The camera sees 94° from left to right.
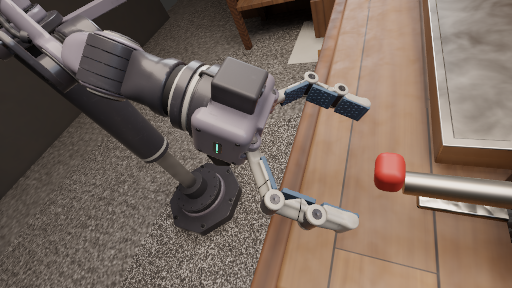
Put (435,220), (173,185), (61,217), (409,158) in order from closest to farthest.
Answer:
(435,220) < (409,158) < (173,185) < (61,217)

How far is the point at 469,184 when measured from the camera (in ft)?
0.585

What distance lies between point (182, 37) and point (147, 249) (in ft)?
7.301

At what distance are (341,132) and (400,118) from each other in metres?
0.078

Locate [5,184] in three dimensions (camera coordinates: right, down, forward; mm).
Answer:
(-1929, 312, 1839)

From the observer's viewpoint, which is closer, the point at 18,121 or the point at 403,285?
the point at 403,285

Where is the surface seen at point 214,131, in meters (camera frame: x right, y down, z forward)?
(-0.031, -0.009, 0.178)

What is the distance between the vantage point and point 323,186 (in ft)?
0.983

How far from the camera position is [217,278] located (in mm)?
959

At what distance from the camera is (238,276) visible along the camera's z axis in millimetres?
938

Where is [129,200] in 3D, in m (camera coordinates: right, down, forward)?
(-0.729, 0.326, 1.378)

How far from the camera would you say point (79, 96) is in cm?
62.6

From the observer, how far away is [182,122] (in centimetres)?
19.7

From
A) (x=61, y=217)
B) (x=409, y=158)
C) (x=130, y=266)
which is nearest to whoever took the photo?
(x=409, y=158)

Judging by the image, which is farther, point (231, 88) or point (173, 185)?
point (173, 185)

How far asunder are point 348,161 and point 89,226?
5.113ft

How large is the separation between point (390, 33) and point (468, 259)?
38.0 centimetres

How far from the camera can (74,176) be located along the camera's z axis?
1.694 metres

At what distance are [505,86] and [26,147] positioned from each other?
2718 millimetres

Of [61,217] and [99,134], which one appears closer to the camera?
[61,217]

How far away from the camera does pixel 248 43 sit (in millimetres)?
1919

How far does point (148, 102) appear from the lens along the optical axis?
197 mm

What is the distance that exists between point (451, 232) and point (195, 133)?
257mm
